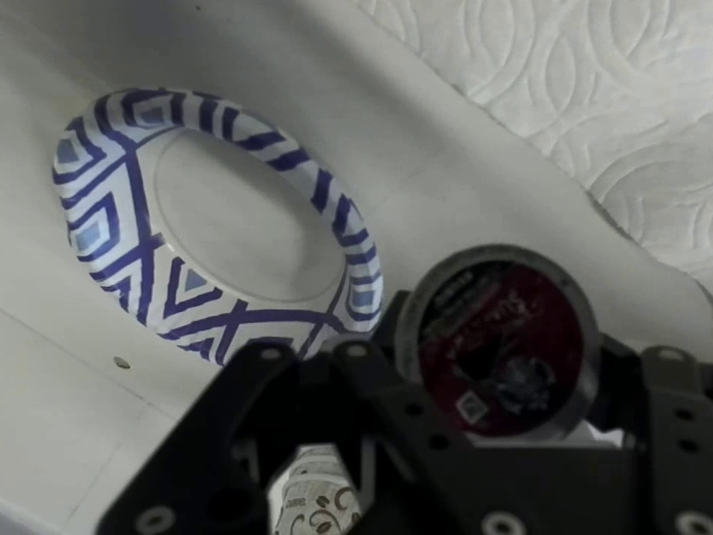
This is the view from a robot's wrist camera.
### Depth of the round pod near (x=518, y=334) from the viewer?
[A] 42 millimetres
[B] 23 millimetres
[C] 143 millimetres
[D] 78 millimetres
C

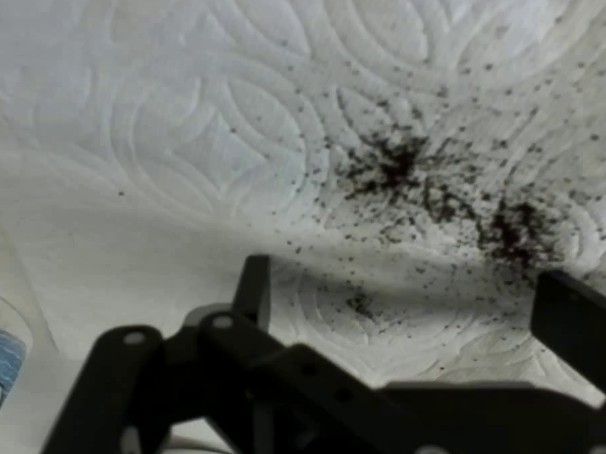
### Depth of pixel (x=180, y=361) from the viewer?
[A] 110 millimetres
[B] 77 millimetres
A

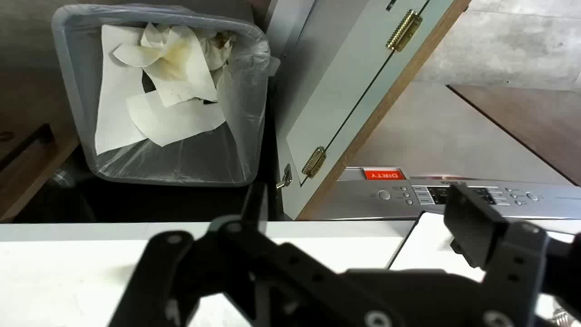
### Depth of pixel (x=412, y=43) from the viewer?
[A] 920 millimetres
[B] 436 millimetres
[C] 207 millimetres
B

